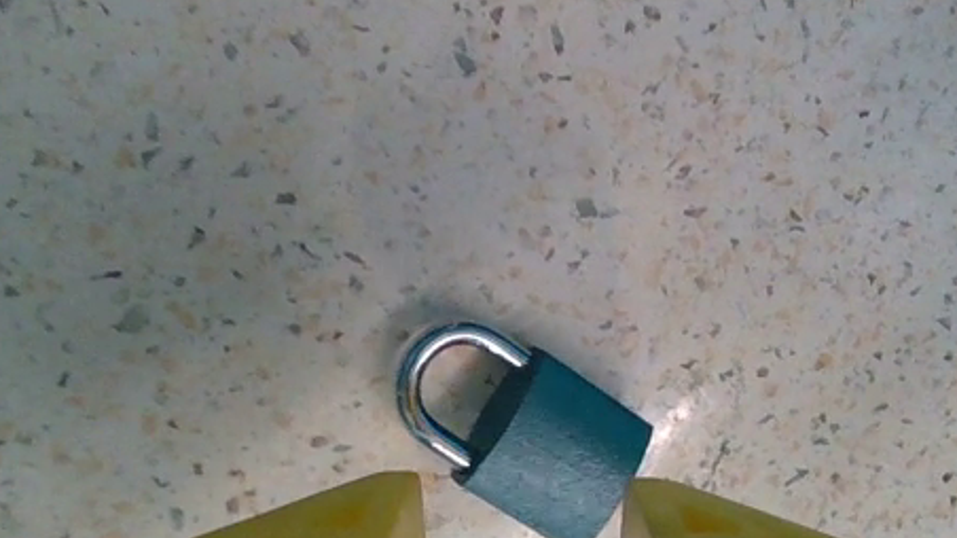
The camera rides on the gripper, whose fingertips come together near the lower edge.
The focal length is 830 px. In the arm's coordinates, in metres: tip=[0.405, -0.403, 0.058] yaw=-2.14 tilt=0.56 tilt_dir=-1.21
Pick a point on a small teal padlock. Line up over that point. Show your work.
Small teal padlock: pixel (555, 450)
Where the gripper would land: (438, 428)
Error right in the picture ≈ 0.017 m
Error up in the picture ≈ -0.004 m
Picture right, in the arm's axes = (cos(yaw), sin(yaw)) = (cos(-2.14), sin(-2.14)) = (-0.539, -0.842)
Picture up, in the arm's axes = (-sin(yaw), cos(yaw)) = (0.842, -0.539)
Move = error right × picture right + error up × picture up = 0.017 × (-0.539, -0.842) + (-0.004) × (0.842, -0.539) = (-0.013, -0.012) m
Goal = tip + move = (0.405, -0.403) + (-0.013, -0.012) = (0.392, -0.415) m
Length of the move = √((-0.013)² + (-0.012)²) = 0.018 m
Lined up already (within 0.02 m)? 0.018 < 0.02, so yes
